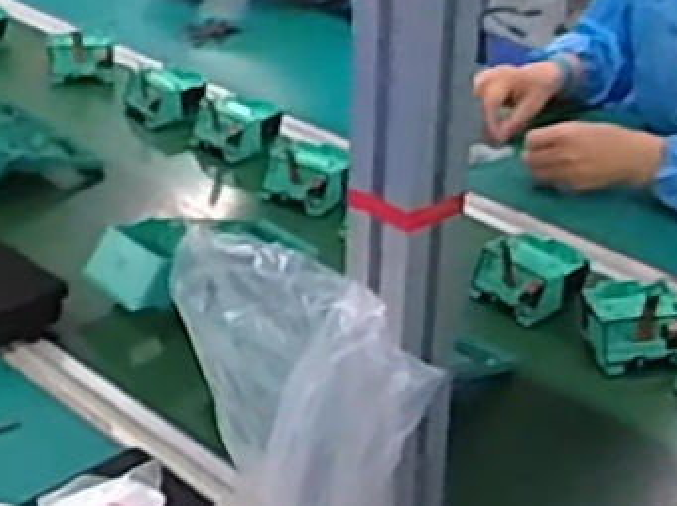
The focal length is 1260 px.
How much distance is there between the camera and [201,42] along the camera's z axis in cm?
157.1

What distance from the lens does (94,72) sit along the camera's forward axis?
1448mm

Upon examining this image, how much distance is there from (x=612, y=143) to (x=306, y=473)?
0.667 m

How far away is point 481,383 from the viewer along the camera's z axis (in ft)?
3.038

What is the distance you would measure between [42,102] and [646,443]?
856mm

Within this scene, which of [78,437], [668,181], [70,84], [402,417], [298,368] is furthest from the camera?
[70,84]

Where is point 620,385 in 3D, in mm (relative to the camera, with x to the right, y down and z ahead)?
(208, 98, 913)

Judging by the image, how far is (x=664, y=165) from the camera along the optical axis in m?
1.167

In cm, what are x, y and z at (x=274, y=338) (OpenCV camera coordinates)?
(-3.0, 4.1, 59.8)

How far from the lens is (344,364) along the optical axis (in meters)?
0.570

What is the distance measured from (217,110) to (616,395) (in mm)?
550

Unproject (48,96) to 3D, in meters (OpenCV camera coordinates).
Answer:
(-0.325, -0.175, 1.455)

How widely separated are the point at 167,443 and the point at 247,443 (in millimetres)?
210

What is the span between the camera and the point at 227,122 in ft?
4.161

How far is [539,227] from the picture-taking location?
1.109 metres

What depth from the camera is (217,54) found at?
1.566 m

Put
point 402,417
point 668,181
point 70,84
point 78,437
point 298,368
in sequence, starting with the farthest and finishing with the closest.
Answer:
1. point 70,84
2. point 668,181
3. point 78,437
4. point 298,368
5. point 402,417

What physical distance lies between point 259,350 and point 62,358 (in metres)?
0.375

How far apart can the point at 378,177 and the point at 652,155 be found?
0.628 m

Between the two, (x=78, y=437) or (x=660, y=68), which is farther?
(x=660, y=68)

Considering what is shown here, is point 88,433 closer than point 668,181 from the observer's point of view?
Yes

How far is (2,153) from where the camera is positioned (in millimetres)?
1208

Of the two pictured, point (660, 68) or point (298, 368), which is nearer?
point (298, 368)
